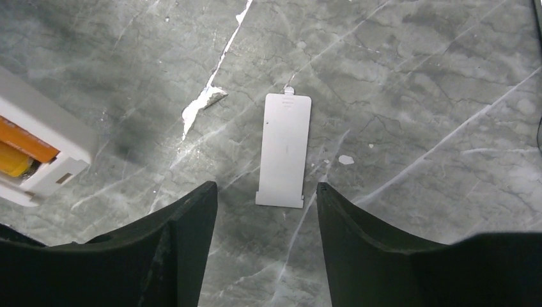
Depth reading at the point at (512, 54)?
It's roughly 14.1 centimeters from the lens.
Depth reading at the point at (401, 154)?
It's roughly 15.2 centimeters from the lens.
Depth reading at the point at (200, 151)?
It's roughly 15.3 centimeters from the lens.
